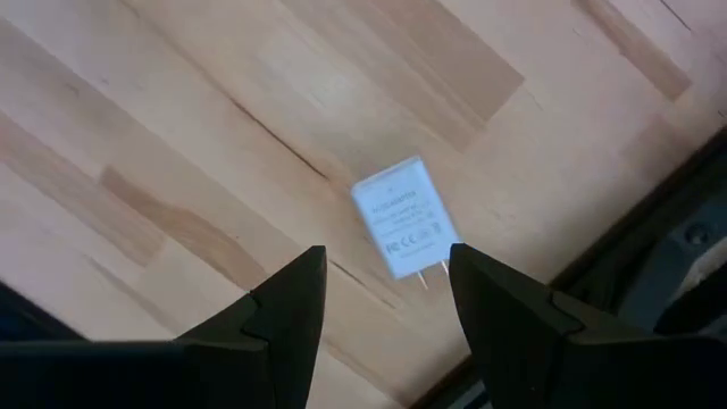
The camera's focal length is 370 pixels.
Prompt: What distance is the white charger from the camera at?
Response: About 7 inches from the camera.

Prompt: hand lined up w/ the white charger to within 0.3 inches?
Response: No

